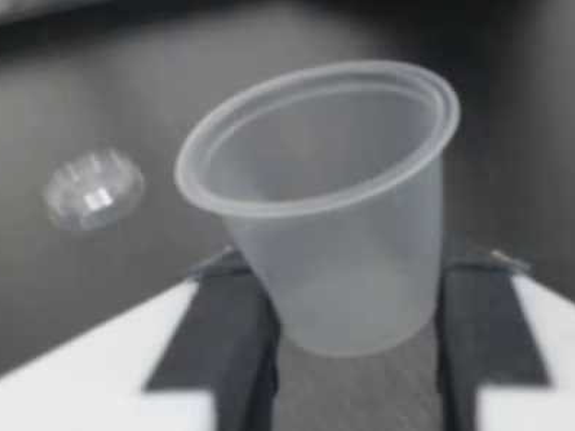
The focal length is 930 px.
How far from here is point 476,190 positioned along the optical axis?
0.377 m

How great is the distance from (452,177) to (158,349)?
0.320 m

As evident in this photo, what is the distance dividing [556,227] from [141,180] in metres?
0.207

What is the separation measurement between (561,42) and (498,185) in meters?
0.125

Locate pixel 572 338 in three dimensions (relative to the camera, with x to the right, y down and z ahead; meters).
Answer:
(0.025, 0.011, 0.080)

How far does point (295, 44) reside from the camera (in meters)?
0.545

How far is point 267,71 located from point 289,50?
2.6cm

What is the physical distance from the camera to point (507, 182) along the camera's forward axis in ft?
1.236

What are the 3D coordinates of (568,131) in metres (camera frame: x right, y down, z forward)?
(0.122, -0.037, 0.397)

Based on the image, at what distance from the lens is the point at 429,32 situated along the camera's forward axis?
0.513 metres

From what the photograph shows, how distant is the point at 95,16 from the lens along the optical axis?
0.662 meters

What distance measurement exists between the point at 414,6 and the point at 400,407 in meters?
0.315

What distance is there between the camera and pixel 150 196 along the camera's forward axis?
0.443 m

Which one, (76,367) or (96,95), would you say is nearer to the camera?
(76,367)

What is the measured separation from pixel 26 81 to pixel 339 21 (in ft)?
0.659

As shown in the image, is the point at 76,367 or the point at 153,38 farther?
the point at 153,38

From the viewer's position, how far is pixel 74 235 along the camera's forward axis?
431 millimetres

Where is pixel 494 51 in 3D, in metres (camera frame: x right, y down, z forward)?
(0.106, -0.084, 0.473)

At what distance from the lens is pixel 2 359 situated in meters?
0.369

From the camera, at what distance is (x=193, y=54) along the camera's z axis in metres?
0.569
